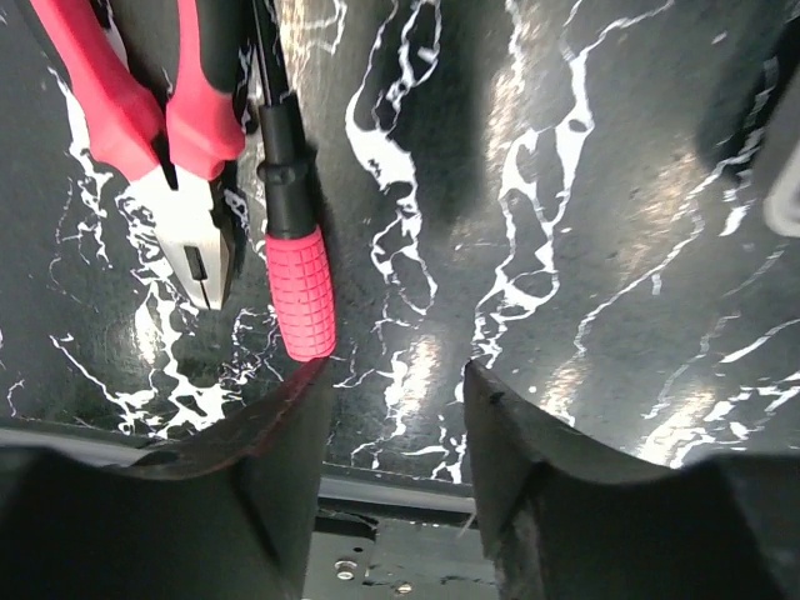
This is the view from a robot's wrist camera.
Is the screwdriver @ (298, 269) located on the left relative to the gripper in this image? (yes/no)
yes
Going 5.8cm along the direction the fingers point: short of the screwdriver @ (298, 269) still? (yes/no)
no
